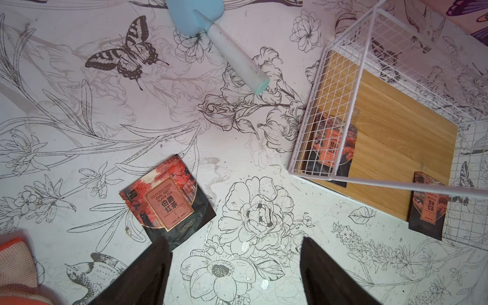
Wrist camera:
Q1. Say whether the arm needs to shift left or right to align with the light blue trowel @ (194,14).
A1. The light blue trowel @ (194,14)? left.

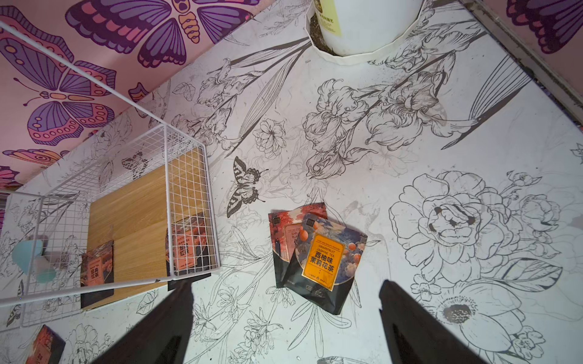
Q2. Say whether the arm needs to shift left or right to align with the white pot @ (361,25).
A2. The white pot @ (361,25)? right.

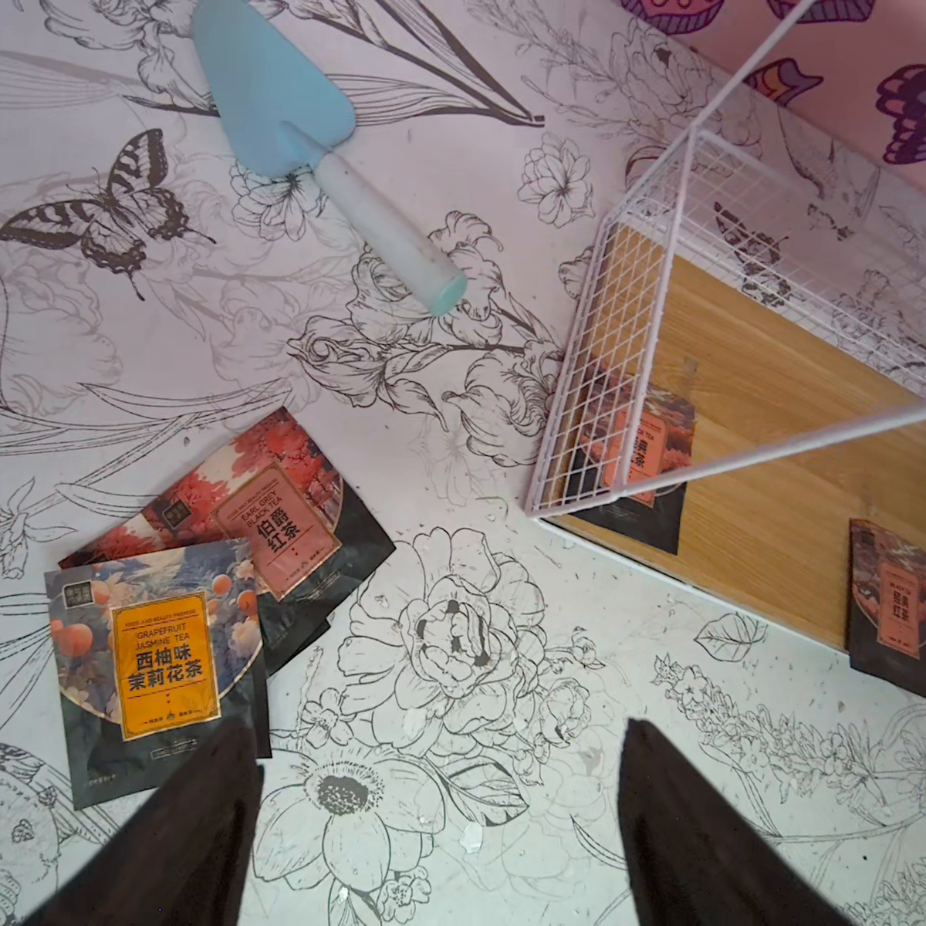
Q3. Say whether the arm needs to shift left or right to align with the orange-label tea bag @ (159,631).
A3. The orange-label tea bag @ (159,631)? left.

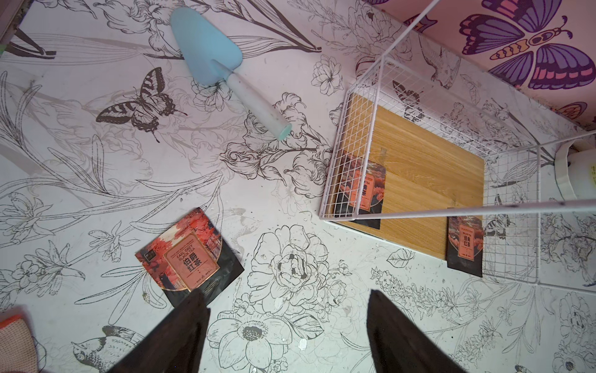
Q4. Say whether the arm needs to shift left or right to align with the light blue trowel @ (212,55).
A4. The light blue trowel @ (212,55)? left.

